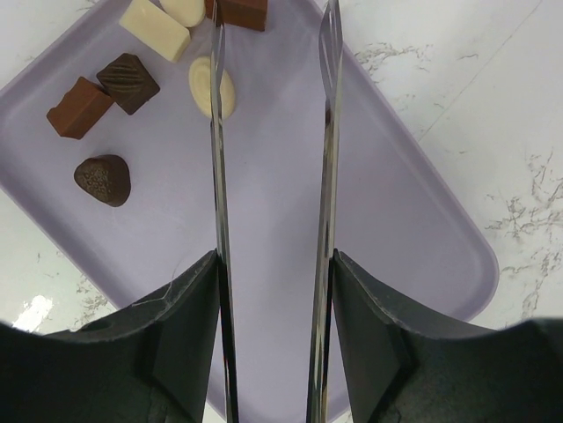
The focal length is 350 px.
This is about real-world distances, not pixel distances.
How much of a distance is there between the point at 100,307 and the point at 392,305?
0.22 metres

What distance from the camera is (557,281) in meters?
0.25

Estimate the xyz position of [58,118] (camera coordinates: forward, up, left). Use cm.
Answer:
(19.9, 5.5, 12.9)

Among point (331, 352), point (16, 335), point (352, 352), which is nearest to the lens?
point (16, 335)

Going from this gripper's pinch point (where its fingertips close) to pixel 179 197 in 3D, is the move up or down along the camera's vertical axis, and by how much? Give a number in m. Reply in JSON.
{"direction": "up", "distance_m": 0.030}

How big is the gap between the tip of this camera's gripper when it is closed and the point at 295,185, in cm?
9.0

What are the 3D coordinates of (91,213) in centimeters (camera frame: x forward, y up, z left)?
(22.9, -0.1, 12.6)

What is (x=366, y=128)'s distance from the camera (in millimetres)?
225

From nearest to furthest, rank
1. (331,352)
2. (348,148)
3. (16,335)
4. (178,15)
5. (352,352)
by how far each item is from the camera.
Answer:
(16,335), (352,352), (178,15), (348,148), (331,352)

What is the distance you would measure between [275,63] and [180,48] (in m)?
0.06

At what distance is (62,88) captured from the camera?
0.21 m

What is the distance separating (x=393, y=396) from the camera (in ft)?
0.23

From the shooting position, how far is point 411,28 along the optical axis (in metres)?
0.22

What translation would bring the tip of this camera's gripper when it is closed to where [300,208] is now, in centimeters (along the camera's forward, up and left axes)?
(8.3, 2.3, -1.6)

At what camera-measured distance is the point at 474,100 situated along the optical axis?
22.8 centimetres

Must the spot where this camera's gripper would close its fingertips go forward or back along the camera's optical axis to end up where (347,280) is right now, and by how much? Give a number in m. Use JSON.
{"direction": "back", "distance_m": 0.034}

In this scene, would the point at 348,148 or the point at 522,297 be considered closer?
the point at 348,148

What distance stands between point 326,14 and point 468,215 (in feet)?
0.53

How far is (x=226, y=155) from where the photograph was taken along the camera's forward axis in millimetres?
225

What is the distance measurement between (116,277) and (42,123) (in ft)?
0.36

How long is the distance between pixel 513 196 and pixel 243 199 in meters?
0.19

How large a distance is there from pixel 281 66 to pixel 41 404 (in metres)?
0.21

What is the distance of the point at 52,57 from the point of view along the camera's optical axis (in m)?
0.21

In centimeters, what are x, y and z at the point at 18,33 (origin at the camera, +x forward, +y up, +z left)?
(21.2, 11.1, 16.2)

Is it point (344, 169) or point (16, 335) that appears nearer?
point (16, 335)

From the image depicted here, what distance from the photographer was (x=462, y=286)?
0.24 m

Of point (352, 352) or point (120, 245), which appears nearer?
point (352, 352)
